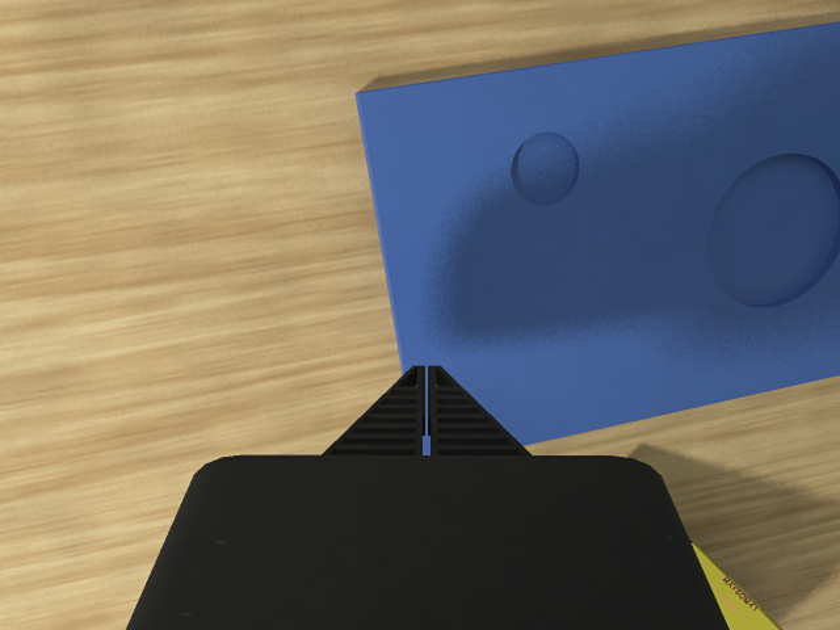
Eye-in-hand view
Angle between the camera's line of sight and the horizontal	71°
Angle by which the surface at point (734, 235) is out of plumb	90°
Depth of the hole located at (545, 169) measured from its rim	0.003 m
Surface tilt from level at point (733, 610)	31°
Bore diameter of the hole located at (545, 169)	0.023 m
